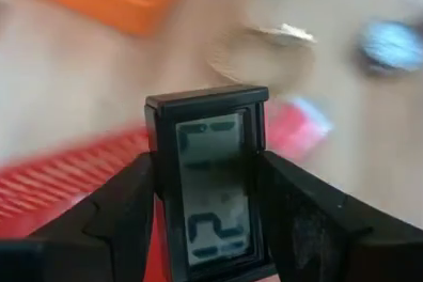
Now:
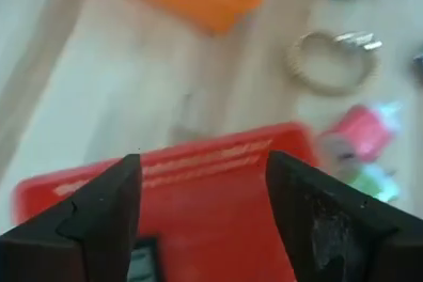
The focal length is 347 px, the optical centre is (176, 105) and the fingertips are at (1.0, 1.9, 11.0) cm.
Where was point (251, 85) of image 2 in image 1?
[173, 87]
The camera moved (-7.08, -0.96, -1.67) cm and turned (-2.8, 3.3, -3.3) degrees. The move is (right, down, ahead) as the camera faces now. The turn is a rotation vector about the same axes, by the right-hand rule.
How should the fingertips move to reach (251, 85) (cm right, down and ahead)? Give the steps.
In image 1: (173, 87)
Lens distortion: small
Corrected for the turn = (173, 87) rotated by (2.8, -3.3, 3.3) degrees = (154, 69)
Parallax in x = 154 - 251 = -97 px
Pixels from centre = 154 - 176 = -22 px
Depth = (focal length * move right - pixels from centre * move ahead) / parallax = (347 * (-7.08) - (-22) * (-1.67)) / (-97) = (-2456.76 - 36.74) / (-97) = -2493.5 / (-97) = 25.7 cm
Right of the camera = (x - centre x) * depth / focal length = (251 - 176) * 25.7 / 347 = 5.6 cm
Down from the camera = (y - centre y) * depth / focal length = (85 - 105) * 25.7 / 347 = -1.5 cm
Offset = (right, down, depth) - fingertips = (5.6, -1.5, 25.7) - (1.0, 1.9, 11.0) = (4.6, -3.4, 14.7) cm
Between the fingers? no
